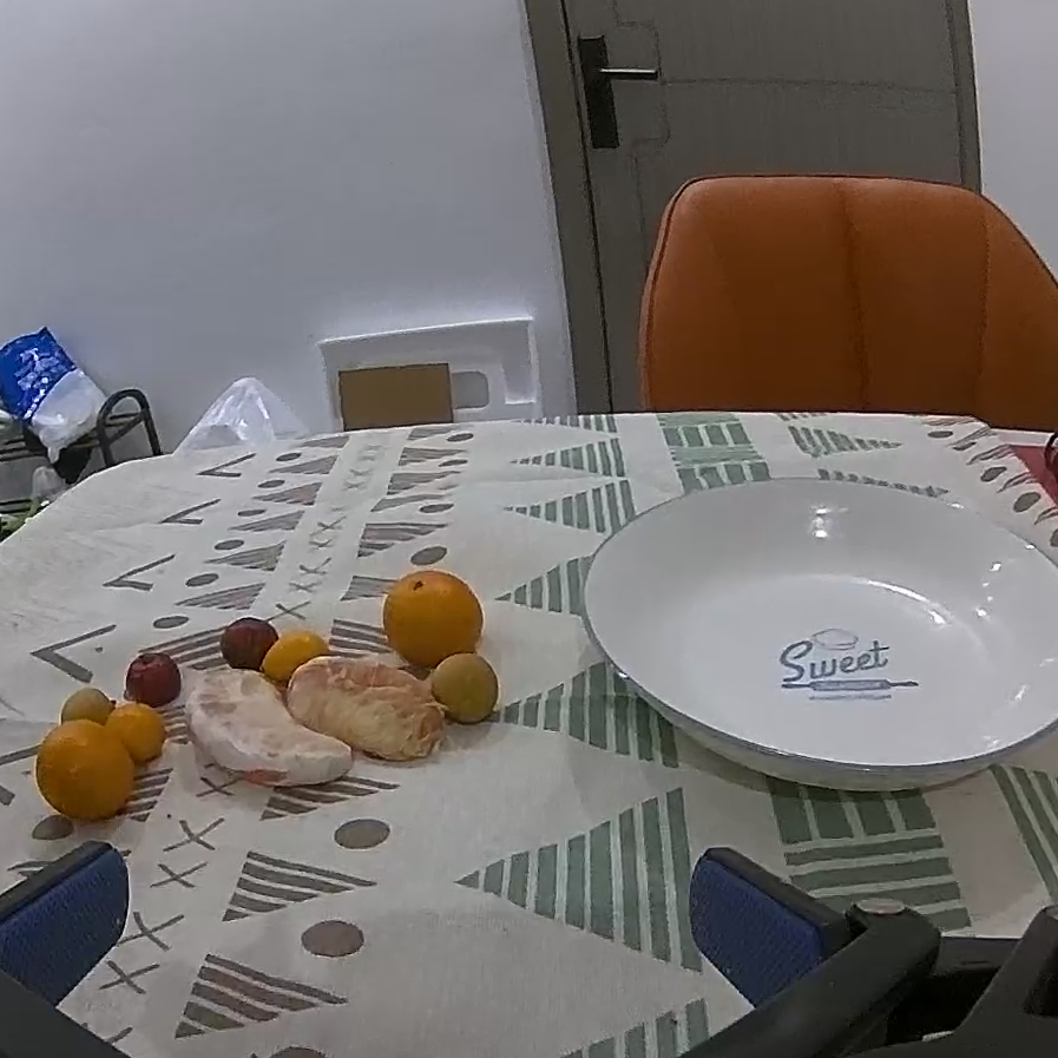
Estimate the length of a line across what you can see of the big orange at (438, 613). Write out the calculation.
True size ≈ 4.1 cm
Endpoints: (385, 634), (477, 598)
Size in pixels = √((477 − 385)² + (634 − 598)²) = 99 px
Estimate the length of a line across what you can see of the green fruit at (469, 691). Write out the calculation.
True size ≈ 2.7 cm
Endpoints: (447, 658), (487, 718)
Size in pixels = √((487 − 447)² + (718 − 658)²) = 72 px
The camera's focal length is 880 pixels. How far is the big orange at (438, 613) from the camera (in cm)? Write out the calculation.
Depth = focal length × true size ÷ size in pixels = 880 × 4.1 ÷ 99 = 36.4 cm
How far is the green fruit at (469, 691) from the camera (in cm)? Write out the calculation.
Depth = focal length × true size ÷ size in pixels = 880 × 2.7 ÷ 72 = 33.0 cm
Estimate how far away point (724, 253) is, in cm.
71.8
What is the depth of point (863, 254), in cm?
72.0
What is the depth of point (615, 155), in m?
1.49
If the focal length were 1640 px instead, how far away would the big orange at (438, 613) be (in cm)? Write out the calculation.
Depth = focal length × true size ÷ size in pixels = 1640 × 4.1 ÷ 99 = 67.9 cm
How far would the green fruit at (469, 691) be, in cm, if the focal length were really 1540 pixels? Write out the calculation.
Depth = focal length × true size ÷ size in pixels = 1540 × 2.7 ÷ 72 = 57.8 cm
